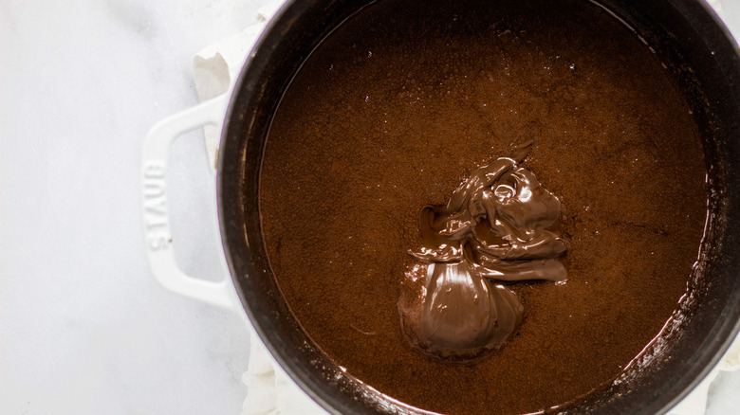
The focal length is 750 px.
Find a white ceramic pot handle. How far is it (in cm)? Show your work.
Location: (160, 210)
Edge pixels: (172, 116), (181, 294)
Apparent size = sqrt((181 - 172)^2 + (294 - 116)^2) = 178 px
Physical size: about 8.6 cm
Distance from the camera = focal length * physical size / apparent size = 750 * 8.6 / 178 = 36.2 cm
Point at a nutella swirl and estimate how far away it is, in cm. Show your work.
Location: (478, 257)
Edge pixels: (429, 351), (529, 147)
Apparent size = sqrt((529 - 429)^2 + (351 - 147)^2) = 227 px
Physical size: about 10.8 cm
Distance from the camera = focal length * physical size / apparent size = 750 * 10.8 / 227 = 35.7 cm
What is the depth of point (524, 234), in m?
0.35
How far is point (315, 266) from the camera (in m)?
0.37
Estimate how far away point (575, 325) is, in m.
0.36
